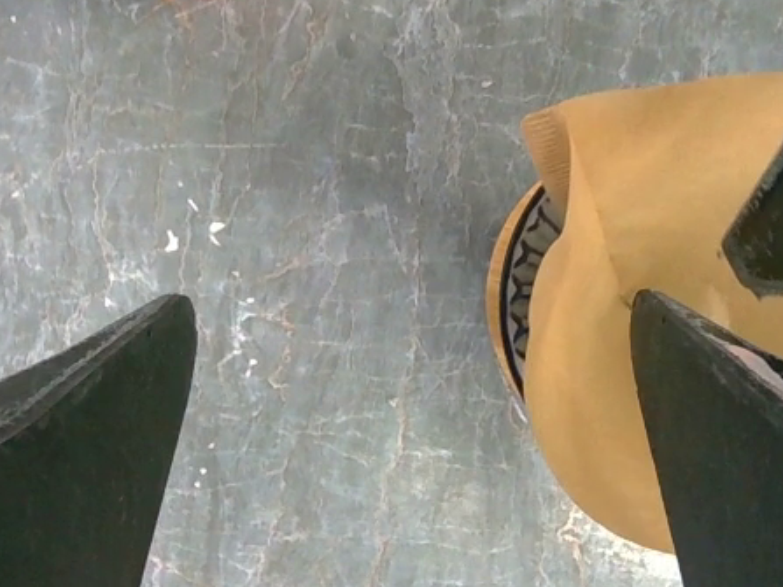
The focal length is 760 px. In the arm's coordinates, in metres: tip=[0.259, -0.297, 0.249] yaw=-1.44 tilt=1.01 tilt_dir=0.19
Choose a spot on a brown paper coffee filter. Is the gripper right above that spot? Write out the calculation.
Brown paper coffee filter: at (650, 158)
Where the gripper would land: (462, 308)
Offset right in the picture ≈ 0.051 m
Offset up in the picture ≈ 0.032 m
Picture right, in the arm's axes = (cos(yaw), sin(yaw)) = (cos(-1.44), sin(-1.44)) = (0.130, -0.991)
Picture up, in the arm's axes = (-sin(yaw), cos(yaw)) = (0.991, 0.130)
Move = offset right × picture right + offset up × picture up = 0.051 × (0.130, -0.991) + 0.032 × (0.991, 0.130) = (0.038, -0.046) m
Goal = tip + move = (0.259, -0.297) + (0.038, -0.046) = (0.297, -0.343) m
Distance to move = √(0.038² + (-0.046)²) = 0.060 m
Lined up (within 0.02 m)? 0.060 ≥ 0.02, so no
